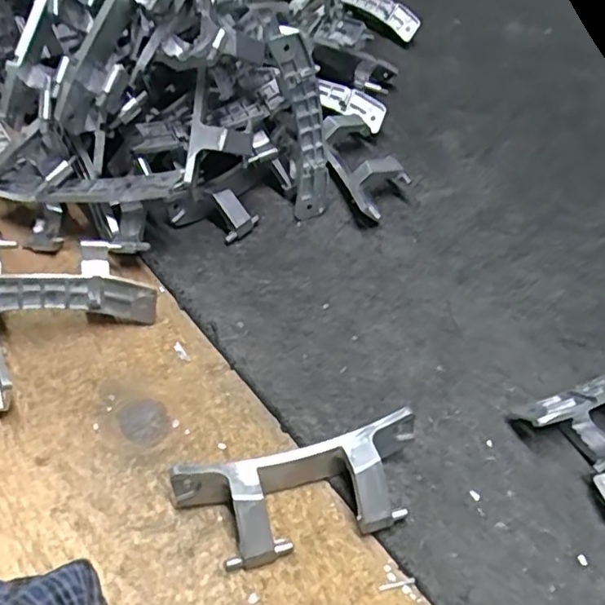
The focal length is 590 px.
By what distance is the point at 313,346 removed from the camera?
1.470ft

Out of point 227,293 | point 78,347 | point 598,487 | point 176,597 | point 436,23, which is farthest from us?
point 436,23

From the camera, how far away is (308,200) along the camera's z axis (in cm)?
53.2

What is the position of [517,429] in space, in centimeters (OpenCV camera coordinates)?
(15.5, 9.1, 42.1)

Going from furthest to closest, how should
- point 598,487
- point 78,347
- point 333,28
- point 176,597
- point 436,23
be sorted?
point 436,23, point 333,28, point 78,347, point 598,487, point 176,597

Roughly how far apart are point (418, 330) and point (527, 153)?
0.279 metres

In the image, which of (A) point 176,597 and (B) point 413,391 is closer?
(A) point 176,597

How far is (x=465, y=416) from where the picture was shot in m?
0.425

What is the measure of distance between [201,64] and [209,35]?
0.97 inches

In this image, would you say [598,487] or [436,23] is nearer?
[598,487]

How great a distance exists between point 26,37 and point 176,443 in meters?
0.310

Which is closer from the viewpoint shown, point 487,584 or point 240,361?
point 487,584

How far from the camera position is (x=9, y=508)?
352mm

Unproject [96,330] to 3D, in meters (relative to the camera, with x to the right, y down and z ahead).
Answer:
(-0.153, 0.021, 0.437)

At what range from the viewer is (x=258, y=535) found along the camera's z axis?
0.334 metres

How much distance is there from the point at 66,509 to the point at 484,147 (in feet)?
1.698

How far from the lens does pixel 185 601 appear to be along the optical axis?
32.9 cm

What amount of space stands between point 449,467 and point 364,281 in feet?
0.551

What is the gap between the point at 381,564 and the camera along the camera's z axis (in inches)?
13.72

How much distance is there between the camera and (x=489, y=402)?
434 millimetres

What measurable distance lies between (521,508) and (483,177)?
33.3cm

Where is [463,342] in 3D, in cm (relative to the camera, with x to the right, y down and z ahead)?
(12.8, 3.2, 46.7)

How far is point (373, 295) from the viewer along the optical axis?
19.13 inches
